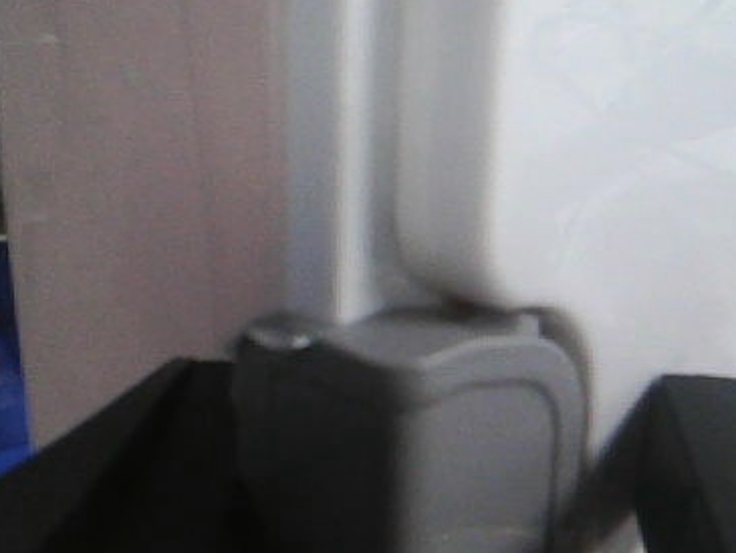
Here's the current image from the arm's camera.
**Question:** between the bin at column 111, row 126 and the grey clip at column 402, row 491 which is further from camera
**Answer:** That's the bin.

